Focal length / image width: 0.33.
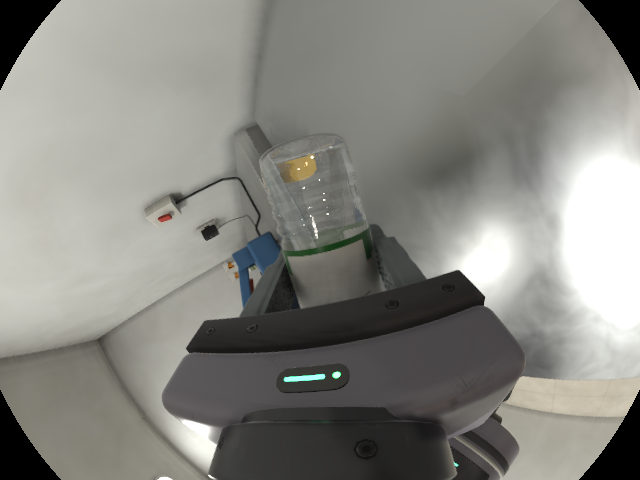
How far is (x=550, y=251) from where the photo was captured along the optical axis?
0.085m

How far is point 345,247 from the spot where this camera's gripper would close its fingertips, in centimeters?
6.6

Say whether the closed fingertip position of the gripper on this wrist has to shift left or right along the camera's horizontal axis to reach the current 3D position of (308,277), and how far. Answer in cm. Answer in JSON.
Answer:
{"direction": "left", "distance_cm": 1.8}

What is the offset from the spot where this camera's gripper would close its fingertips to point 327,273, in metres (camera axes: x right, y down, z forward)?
(-0.006, 0.013, -0.064)

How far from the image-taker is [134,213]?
40.0cm

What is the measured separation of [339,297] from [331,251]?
2.9 cm

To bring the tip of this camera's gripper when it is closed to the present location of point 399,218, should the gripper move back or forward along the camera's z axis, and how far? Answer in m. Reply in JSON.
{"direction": "forward", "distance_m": 0.028}

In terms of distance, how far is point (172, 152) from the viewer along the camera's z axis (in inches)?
13.38

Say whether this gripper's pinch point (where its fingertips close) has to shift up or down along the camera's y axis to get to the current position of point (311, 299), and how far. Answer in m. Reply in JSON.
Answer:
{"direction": "down", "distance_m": 0.031}

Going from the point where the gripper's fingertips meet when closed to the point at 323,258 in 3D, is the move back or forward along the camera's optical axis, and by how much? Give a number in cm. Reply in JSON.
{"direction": "back", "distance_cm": 6.6}

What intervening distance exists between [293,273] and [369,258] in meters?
0.049

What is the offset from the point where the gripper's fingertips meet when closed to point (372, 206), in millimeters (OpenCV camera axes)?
(51, -46, 57)

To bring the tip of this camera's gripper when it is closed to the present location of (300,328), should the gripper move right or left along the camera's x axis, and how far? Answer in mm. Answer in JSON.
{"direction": "left", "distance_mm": 17}

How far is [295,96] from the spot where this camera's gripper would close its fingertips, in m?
0.219

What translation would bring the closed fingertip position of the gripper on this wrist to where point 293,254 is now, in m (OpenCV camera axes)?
(-0.027, 0.002, -0.059)

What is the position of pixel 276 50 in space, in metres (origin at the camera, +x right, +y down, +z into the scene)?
(-0.062, -0.272, 0.215)

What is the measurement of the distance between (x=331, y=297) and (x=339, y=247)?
1.23 inches

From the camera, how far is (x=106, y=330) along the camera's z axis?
0.958 metres

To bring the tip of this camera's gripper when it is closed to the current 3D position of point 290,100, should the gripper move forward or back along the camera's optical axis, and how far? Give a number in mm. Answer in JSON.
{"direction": "forward", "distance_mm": 76}

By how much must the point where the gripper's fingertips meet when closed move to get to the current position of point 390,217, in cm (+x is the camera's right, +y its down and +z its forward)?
(6.7, -3.1, 4.0)
